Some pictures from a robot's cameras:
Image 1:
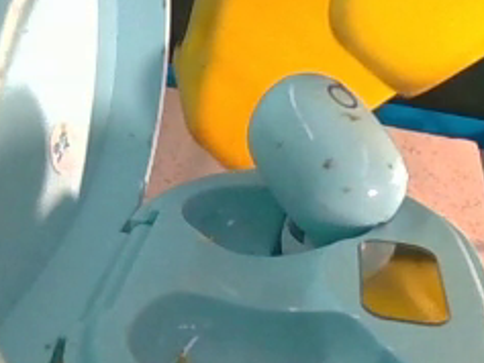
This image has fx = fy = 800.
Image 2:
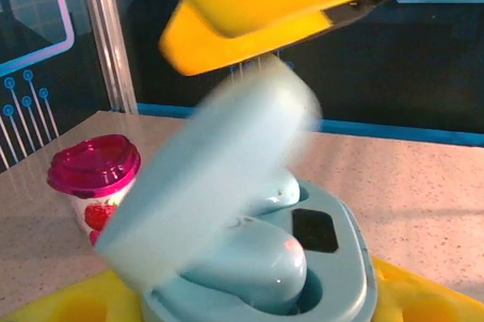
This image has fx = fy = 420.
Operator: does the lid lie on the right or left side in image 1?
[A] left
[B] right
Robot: [A]
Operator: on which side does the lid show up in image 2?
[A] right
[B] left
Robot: [B]
